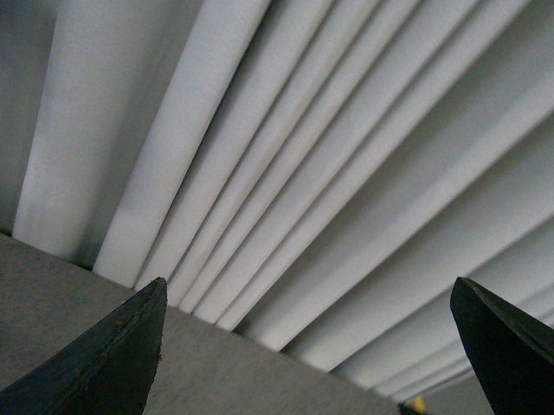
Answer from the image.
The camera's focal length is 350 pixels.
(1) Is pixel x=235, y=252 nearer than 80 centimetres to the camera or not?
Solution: Yes
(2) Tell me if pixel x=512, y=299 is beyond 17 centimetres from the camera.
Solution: Yes
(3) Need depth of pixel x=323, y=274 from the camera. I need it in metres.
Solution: 0.43 metres
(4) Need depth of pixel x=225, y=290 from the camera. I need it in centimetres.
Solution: 45 centimetres
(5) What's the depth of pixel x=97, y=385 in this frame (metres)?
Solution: 0.07 metres
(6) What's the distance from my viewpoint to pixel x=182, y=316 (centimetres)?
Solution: 48 centimetres
